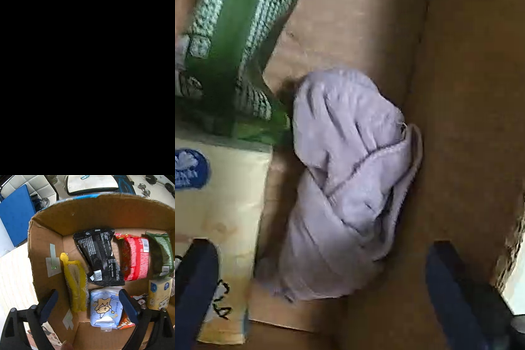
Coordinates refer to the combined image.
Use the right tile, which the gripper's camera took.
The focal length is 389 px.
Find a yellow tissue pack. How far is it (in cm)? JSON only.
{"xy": [192, 210], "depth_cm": 13.9}
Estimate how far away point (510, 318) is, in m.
0.07
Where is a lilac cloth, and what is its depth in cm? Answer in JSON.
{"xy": [348, 185], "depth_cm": 14.4}
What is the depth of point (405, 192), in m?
0.15
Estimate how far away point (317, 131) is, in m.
0.14
